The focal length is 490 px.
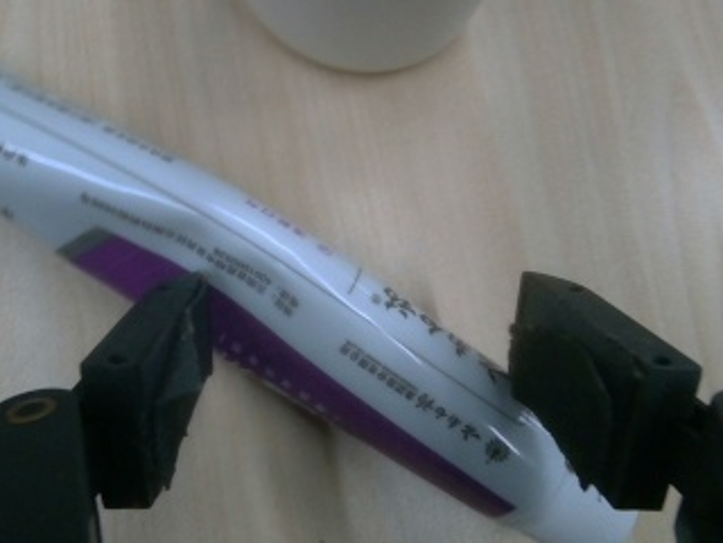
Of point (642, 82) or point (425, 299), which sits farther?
point (642, 82)

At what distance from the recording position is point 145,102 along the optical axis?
0.125 meters

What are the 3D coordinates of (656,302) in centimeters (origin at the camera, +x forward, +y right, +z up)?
(15.2, 8.6, -0.9)

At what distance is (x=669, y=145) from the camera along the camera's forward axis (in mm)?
160

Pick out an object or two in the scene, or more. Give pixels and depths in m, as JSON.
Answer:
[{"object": "white mug", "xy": [358, 23], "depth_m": 0.126}]

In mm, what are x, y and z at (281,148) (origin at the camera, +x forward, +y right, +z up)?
(132, -22, 33)

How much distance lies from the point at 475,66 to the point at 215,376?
115 mm

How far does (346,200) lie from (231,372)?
5.5 cm

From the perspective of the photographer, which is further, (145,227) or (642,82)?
(642,82)

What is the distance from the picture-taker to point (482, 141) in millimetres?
146

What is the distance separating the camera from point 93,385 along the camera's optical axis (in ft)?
0.197

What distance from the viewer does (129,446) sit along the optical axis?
0.062 m

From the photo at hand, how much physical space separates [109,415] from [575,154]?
14.2 cm

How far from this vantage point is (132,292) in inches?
3.66

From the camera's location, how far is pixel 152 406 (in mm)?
64

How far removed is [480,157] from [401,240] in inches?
1.37

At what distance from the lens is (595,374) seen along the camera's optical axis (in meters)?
0.073

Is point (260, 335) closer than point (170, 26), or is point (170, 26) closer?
point (260, 335)
